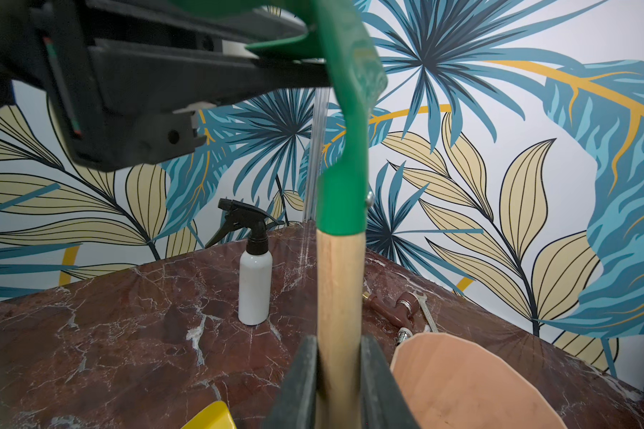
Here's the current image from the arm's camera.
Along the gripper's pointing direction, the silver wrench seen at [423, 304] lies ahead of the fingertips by 11.6 inches.
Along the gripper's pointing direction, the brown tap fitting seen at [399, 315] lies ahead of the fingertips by 9.5 inches.
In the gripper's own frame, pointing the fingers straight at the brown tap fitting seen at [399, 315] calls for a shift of 4.2 inches right and 10.0 inches down.
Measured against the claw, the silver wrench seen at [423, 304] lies right.
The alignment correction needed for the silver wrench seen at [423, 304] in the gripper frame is 6.7 inches right and 11.2 inches down.
